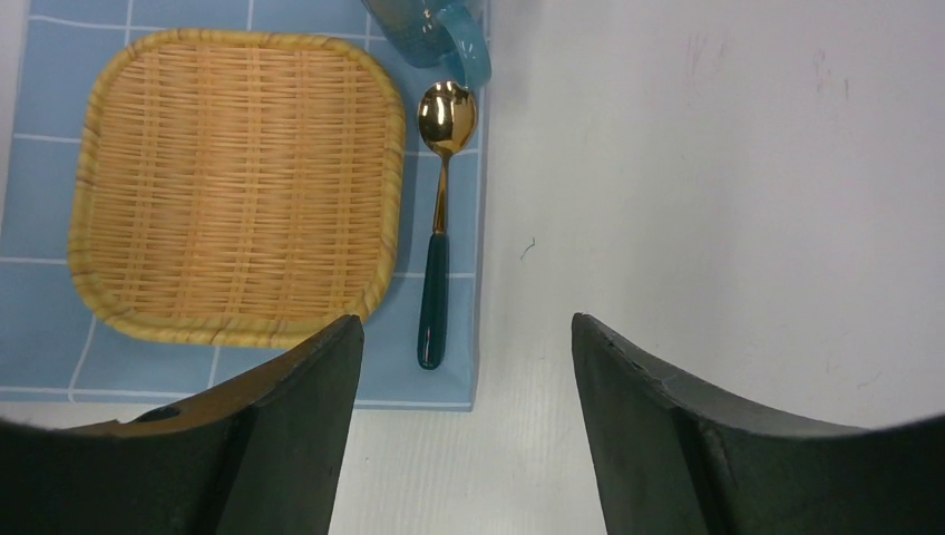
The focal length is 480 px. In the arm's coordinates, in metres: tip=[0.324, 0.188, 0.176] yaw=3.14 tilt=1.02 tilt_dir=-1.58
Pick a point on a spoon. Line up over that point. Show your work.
Spoon: pixel (447, 103)
Going straight down, the gripper lands at: (465, 329)
Error right in the image ≈ -0.011 m
Error up in the image ≈ 0.142 m
Image right, in the arm's axes = (cos(yaw), sin(yaw)) = (cos(3.14), sin(3.14)) = (-1.000, 0.002)
Image up, in the arm's axes = (-sin(yaw), cos(yaw)) = (-0.002, -1.000)
Move = error right · image right + error up · image up = -0.011 · (-1.000, 0.002) + 0.142 · (-0.002, -1.000) = (0.011, -0.142) m
Target = tip + move = (0.324, 0.188) + (0.011, -0.142) = (0.335, 0.046) m
Distance to move = √(0.011² + (-0.142)²) = 0.142 m
Lined up before moving (within 0.02 m)? 0.142 ≥ 0.02, so no
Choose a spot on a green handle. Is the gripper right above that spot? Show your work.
Green handle: pixel (431, 339)
Going straight down, the gripper lands at: (465, 329)
Error right in the image ≈ -0.021 m
Error up in the image ≈ -0.006 m
Image right, in the arm's axes = (cos(yaw), sin(yaw)) = (cos(3.14), sin(3.14)) = (-1.000, 0.002)
Image up, in the arm's axes = (-sin(yaw), cos(yaw)) = (-0.002, -1.000)
Move = error right · image right + error up · image up = -0.021 · (-1.000, 0.002) + (-0.006) · (-0.002, -1.000) = (0.021, 0.006) m
Target = tip + move = (0.324, 0.188) + (0.021, 0.006) = (0.345, 0.194) m
Distance to move = √(0.021² + 0.006²) = 0.022 m
Lined up (within 0.02 m)? 0.022 ≥ 0.02, so no
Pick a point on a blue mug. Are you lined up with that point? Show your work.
Blue mug: pixel (415, 28)
Going straight down, the gripper lands at: (465, 329)
Error right in the image ≈ -0.028 m
Error up in the image ≈ 0.172 m
Image right, in the arm's axes = (cos(yaw), sin(yaw)) = (cos(3.14), sin(3.14)) = (-1.000, 0.002)
Image up, in the arm's axes = (-sin(yaw), cos(yaw)) = (-0.002, -1.000)
Move = error right · image right + error up · image up = -0.028 · (-1.000, 0.002) + 0.172 · (-0.002, -1.000) = (0.028, -0.172) m
Target = tip + move = (0.324, 0.188) + (0.028, -0.172) = (0.352, 0.016) m
Distance to move = √(0.028² + (-0.172)²) = 0.174 m
Lined up (within 0.02 m)? 0.174 ≥ 0.02, so no
